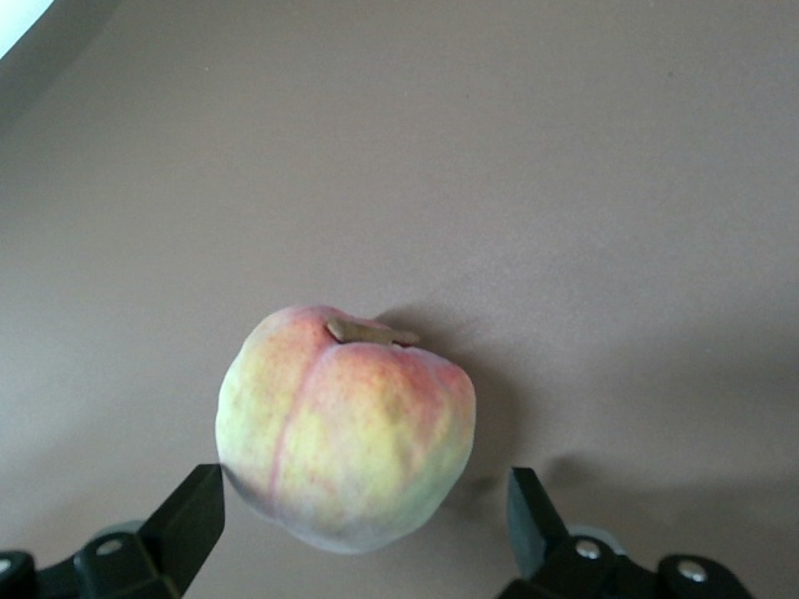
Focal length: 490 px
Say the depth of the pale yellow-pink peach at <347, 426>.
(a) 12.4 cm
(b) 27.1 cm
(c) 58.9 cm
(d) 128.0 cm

a

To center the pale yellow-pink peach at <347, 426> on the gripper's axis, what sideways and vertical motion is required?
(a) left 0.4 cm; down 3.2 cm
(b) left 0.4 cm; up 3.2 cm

b

